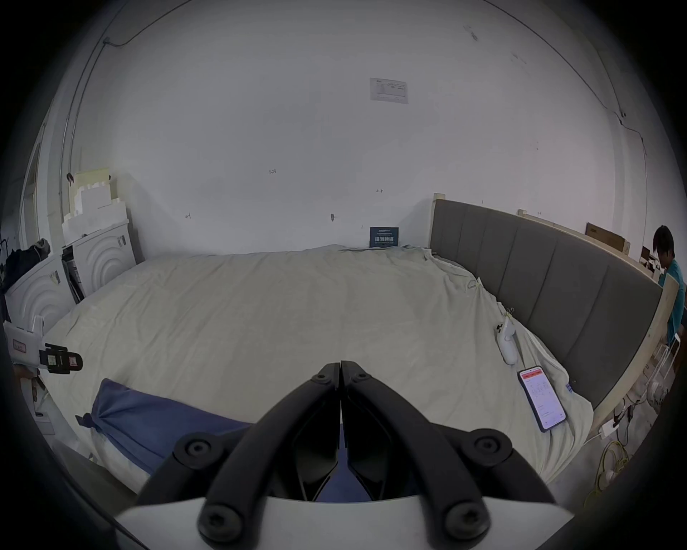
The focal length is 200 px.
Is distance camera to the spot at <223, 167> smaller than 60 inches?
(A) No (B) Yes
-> (B) Yes
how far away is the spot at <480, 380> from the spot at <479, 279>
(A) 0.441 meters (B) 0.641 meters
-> (A) 0.441 meters
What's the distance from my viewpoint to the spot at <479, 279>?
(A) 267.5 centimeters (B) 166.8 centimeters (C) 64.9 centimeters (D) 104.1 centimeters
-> (C) 64.9 centimeters
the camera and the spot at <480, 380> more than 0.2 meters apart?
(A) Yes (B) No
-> (A) Yes
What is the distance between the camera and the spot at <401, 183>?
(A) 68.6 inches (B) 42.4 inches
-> (B) 42.4 inches
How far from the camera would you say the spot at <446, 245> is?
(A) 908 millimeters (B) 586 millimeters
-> (A) 908 millimeters
